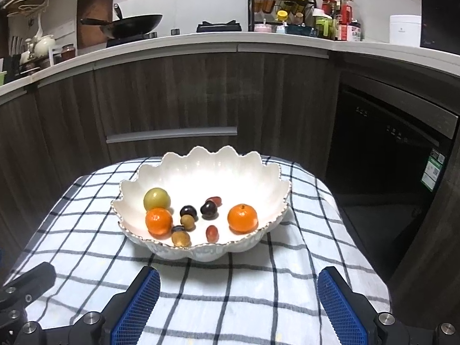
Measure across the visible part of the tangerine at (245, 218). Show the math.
Physical size ≈ 4.5 cm
Edge pixels: (227, 218), (257, 218)
Size in the image = 257 − 227 = 30 px
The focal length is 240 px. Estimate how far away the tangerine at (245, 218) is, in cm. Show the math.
Distance from the camera = focal length × physical size / size in the image = 240 × 4.5 / 30 = 36.0 cm
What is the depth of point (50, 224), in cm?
37.1
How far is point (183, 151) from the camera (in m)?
0.988
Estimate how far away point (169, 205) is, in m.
0.396
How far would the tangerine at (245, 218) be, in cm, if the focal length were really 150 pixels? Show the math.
Distance from the camera = focal length × physical size / size in the image = 150 × 4.5 / 30 = 22.5 cm
